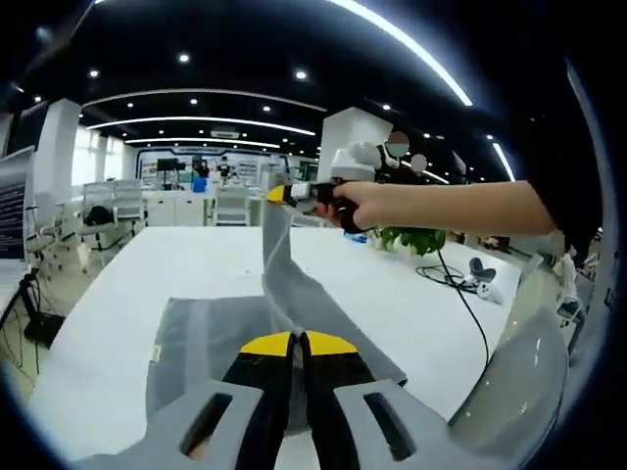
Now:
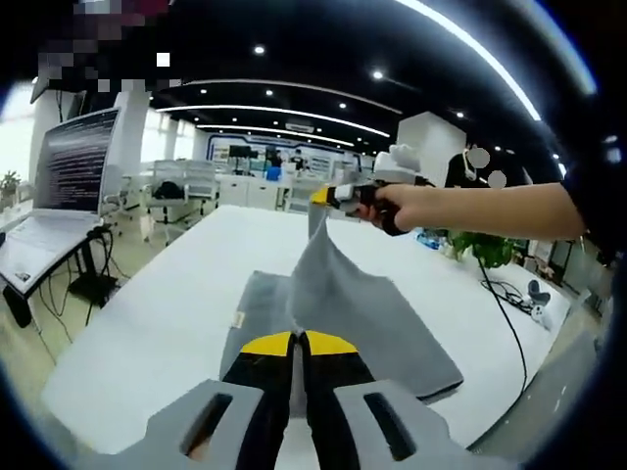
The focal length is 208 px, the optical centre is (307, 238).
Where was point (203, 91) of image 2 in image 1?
[130, 105]
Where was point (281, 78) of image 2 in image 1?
[206, 86]
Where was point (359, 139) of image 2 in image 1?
[284, 140]
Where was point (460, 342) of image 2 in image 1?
[396, 342]
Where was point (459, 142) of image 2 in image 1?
[385, 133]
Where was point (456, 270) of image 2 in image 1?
[388, 261]
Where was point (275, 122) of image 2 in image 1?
[201, 131]
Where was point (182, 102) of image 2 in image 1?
[111, 117]
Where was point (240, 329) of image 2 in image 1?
[159, 362]
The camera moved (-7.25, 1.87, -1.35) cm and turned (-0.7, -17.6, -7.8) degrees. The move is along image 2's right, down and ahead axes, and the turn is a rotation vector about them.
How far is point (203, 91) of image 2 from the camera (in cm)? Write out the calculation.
Match in image 1: (130, 105)
Lens distortion: too large to triangulate
Estimated depth ≈ 353.7 cm
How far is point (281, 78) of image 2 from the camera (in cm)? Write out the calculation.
Match in image 1: (206, 86)
Lens distortion: too large to triangulate
Estimated depth ≈ 303.2 cm
